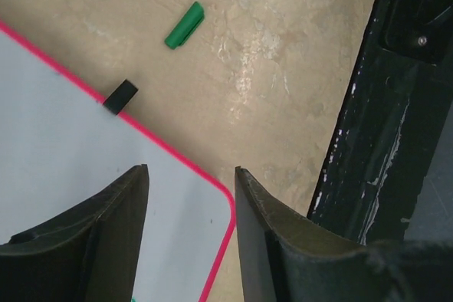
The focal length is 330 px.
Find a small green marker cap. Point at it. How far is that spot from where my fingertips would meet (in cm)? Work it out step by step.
Where the fingertips would meet: pixel (189, 175), depth ≈ 14.8 cm
Small green marker cap: pixel (194, 16), depth ≈ 26.6 cm
Forward = object depth − fingertip depth = 26.6 − 14.8 = 11.8 cm
Right of the fingertips ≈ -0.3 cm
Down from the fingertips ≈ -10.9 cm
Straight-line distance = √(forward² + right² + down²) = √(11.8² + (-0.3)² + (-10.9)²) = 16.1 cm
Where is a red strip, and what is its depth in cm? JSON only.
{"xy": [29, 47], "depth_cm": 22.8}
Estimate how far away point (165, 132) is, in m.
0.283
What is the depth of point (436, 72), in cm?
32.4
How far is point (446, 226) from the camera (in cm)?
35.6
